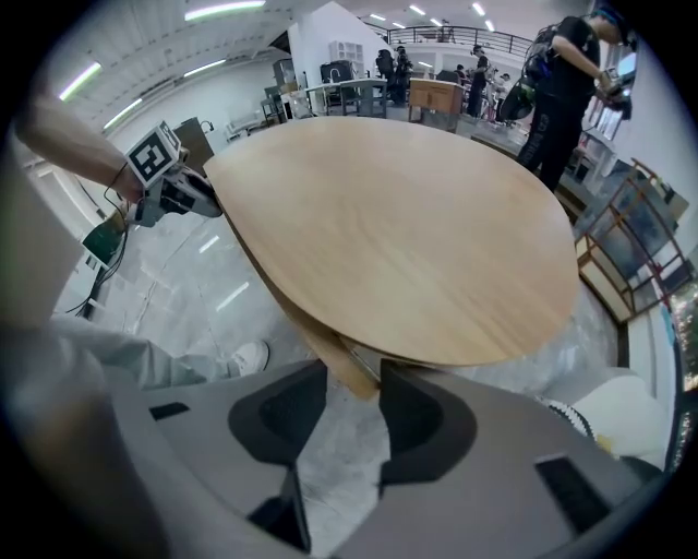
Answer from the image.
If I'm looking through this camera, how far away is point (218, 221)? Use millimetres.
Roughly 937 millimetres from the viewpoint.
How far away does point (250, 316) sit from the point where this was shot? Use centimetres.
It's about 56.2 centimetres away.
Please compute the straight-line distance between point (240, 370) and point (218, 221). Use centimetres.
Straight line: 107.0 centimetres.
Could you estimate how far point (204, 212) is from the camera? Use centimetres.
The depth is 20.4 centimetres.
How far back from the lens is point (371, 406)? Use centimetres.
The depth is 39.4 centimetres.
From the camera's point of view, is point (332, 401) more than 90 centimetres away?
No
